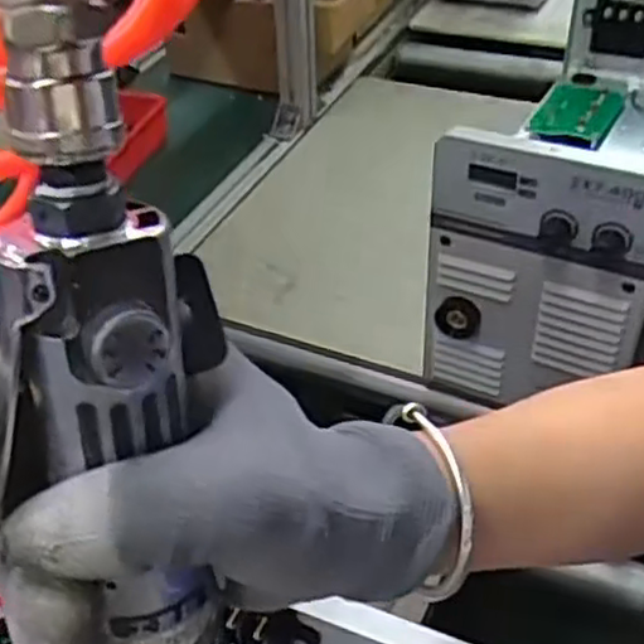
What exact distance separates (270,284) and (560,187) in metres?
0.412

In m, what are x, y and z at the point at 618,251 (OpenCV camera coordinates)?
(0.220, -0.052, 0.678)

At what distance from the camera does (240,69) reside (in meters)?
1.417

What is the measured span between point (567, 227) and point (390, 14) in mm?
978

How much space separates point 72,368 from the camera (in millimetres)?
184

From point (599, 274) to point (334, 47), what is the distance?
781 millimetres

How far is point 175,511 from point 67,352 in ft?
0.137

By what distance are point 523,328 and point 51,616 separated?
2.037 ft

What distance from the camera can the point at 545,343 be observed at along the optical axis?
769 mm

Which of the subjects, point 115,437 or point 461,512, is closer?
point 115,437

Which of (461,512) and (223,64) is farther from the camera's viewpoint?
(223,64)

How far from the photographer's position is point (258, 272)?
1016 millimetres

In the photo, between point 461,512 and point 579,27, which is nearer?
point 461,512

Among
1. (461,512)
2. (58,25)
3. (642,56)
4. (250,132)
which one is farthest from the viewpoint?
(250,132)

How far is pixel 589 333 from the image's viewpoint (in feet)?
2.444

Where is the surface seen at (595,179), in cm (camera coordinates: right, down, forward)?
(19.6, -10.2, 65.7)

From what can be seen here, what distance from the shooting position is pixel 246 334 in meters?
0.966

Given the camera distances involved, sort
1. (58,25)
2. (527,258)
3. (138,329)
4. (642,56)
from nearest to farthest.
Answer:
(58,25) < (138,329) < (527,258) < (642,56)

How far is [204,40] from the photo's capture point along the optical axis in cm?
139.0

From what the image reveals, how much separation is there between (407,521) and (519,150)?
1.574 feet

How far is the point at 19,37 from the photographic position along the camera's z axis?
163mm

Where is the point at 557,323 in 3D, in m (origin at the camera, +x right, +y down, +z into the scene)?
(0.195, 0.002, 0.750)

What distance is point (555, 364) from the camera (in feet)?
2.554
